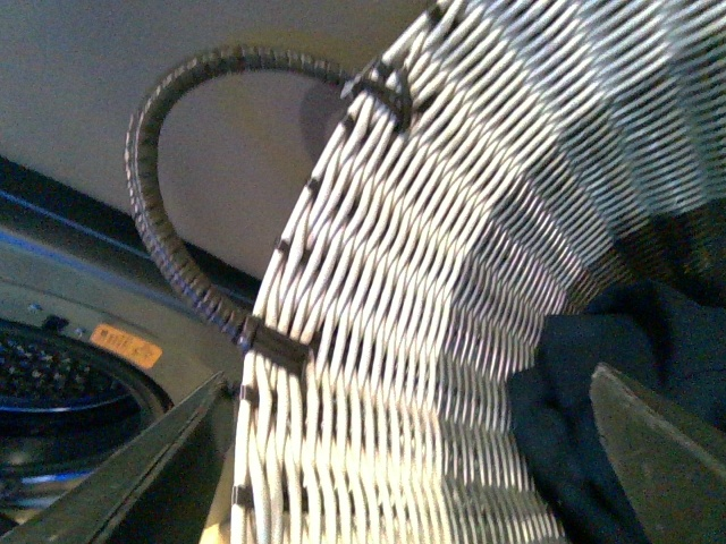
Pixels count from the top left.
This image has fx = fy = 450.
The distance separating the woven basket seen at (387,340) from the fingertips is 5.3 inches.
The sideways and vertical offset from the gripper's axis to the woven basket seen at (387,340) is 0.2 inches right and 3.0 inches down.
